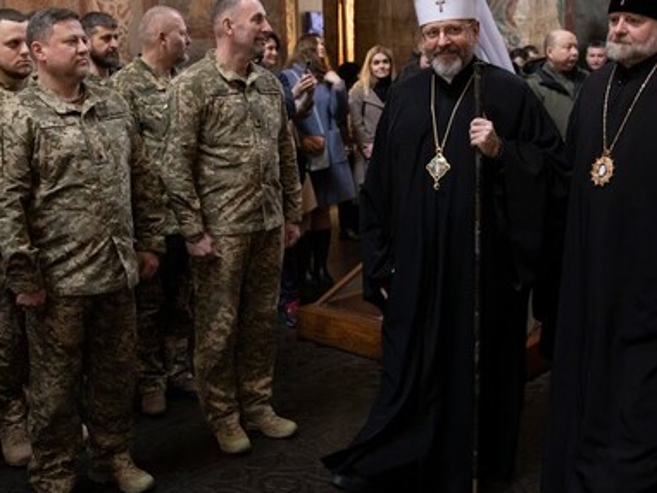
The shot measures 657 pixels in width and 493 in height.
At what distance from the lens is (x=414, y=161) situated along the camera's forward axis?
3944mm

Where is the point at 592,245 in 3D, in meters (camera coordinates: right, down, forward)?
(1.00, 0.00, 3.54)

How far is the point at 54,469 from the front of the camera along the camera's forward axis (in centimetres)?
380

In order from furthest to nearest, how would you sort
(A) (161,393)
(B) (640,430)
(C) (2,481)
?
(A) (161,393)
(C) (2,481)
(B) (640,430)

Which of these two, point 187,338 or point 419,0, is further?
point 187,338

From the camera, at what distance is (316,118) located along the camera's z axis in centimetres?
734

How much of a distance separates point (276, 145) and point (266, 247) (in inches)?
20.9

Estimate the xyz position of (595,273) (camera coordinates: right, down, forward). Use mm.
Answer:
(1011, 102, 3516)

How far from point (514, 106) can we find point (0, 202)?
2.13m

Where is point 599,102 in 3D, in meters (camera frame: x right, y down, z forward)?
(1.06, -0.56, 3.65)

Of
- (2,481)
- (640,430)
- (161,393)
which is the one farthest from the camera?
(161,393)

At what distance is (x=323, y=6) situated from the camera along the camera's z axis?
21.7 metres

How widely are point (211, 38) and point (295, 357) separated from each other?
8.18ft

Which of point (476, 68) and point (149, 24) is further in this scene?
point (149, 24)

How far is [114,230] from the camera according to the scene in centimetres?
376

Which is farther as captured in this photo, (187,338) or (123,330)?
(187,338)

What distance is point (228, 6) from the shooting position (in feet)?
14.5

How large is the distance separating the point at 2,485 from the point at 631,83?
3.25 meters

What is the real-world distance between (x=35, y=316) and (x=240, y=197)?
1.16 m

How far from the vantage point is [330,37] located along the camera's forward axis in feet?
69.0

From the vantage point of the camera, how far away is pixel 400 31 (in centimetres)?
936

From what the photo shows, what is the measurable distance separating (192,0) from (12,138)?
11.4ft

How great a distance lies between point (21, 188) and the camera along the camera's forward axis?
11.7 ft
